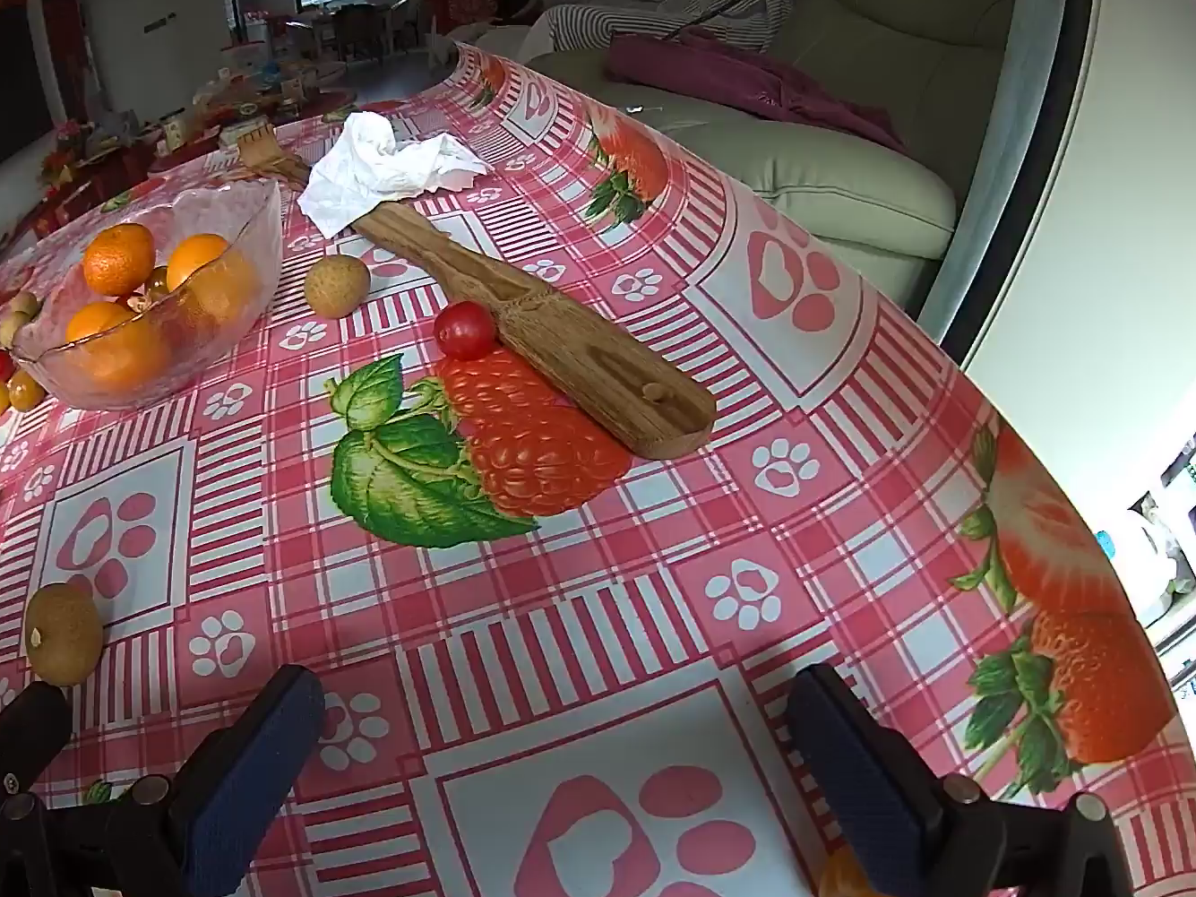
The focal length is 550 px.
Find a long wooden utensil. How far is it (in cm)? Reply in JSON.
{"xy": [568, 343], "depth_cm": 16.4}
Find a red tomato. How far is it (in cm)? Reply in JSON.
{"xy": [465, 330], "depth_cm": 16.2}
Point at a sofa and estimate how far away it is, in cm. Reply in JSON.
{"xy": [839, 180], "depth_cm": 45.5}
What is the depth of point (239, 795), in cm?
6.9
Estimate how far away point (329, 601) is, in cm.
12.4
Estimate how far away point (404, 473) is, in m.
0.146
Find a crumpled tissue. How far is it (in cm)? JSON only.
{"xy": [380, 168], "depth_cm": 22.3}
